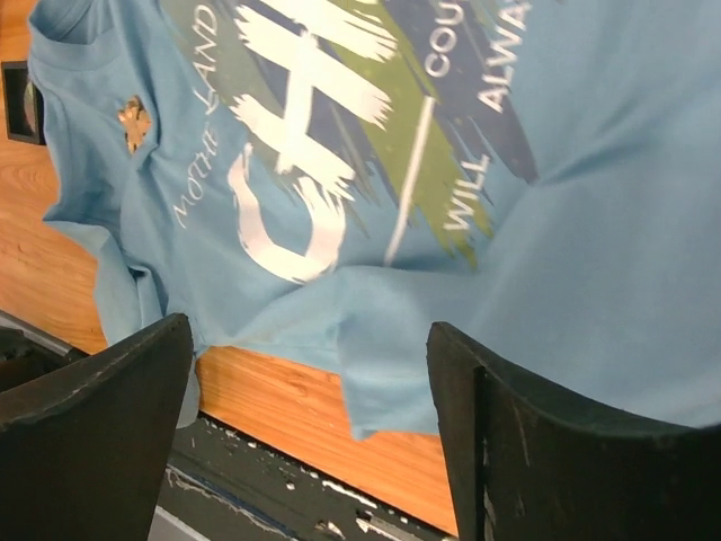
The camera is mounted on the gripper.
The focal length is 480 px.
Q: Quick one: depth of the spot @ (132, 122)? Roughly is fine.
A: 36cm from the camera.
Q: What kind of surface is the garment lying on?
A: A wooden surface
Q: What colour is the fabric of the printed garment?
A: The fabric is light blue.
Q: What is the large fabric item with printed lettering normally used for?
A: Wearing as clothing
